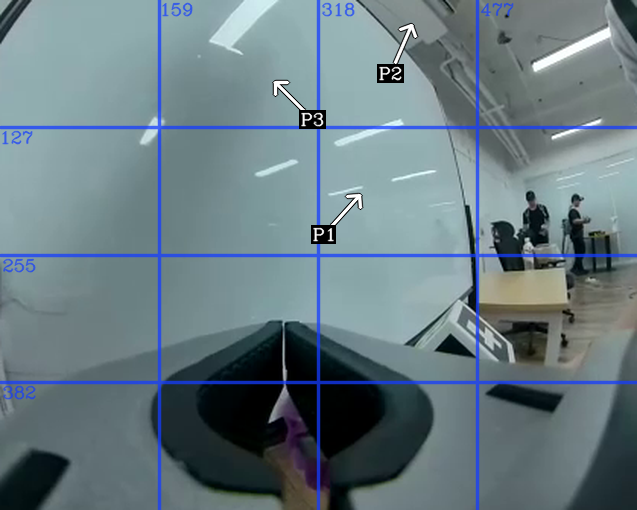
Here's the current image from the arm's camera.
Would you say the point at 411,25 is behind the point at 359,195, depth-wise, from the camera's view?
Yes.
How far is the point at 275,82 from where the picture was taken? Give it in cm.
21.6
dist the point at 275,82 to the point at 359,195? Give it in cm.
18.7
